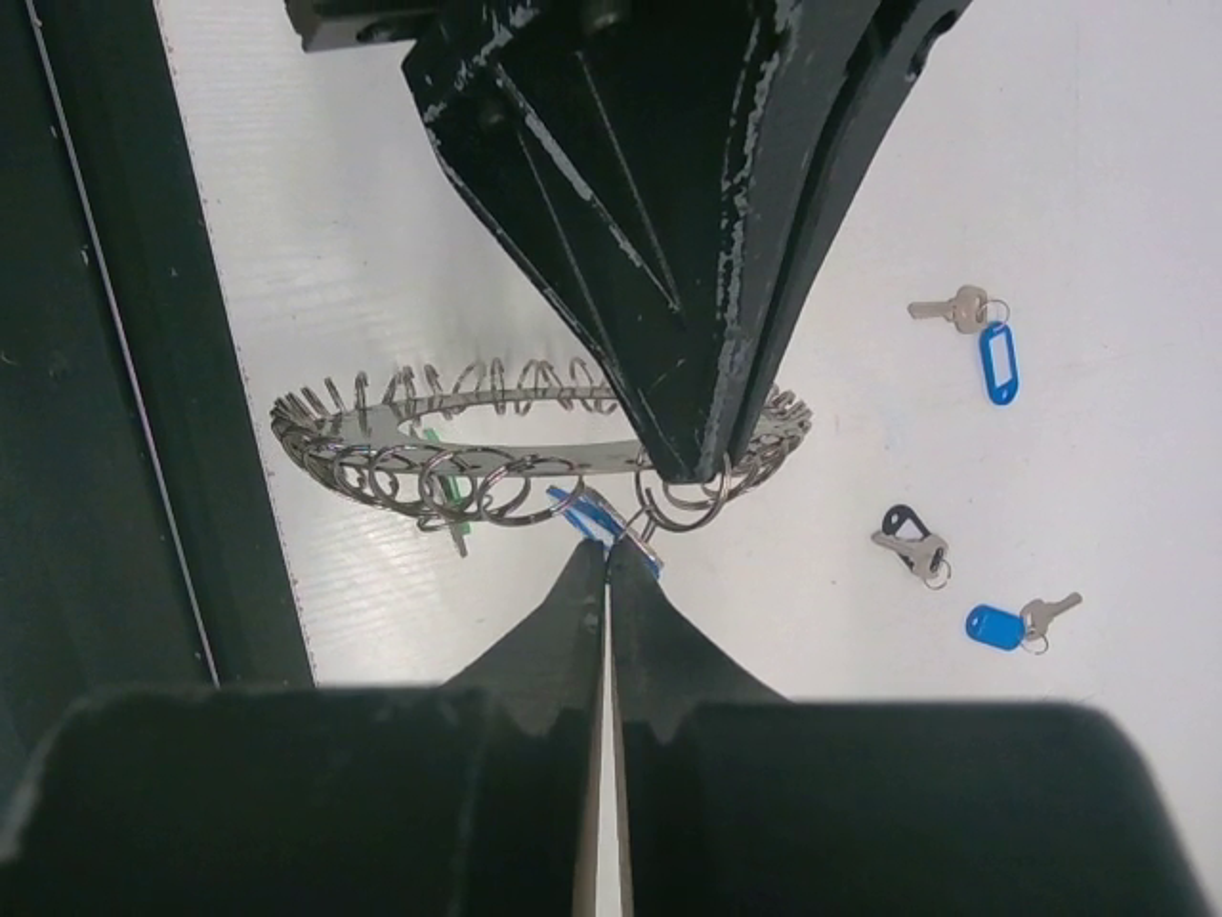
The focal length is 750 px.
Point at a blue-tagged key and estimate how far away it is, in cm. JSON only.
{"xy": [999, 358], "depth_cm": 41.5}
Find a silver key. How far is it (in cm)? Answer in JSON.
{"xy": [1037, 612], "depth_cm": 46.2}
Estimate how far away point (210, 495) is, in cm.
28.3
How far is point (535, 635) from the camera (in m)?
0.095
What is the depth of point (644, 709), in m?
0.071
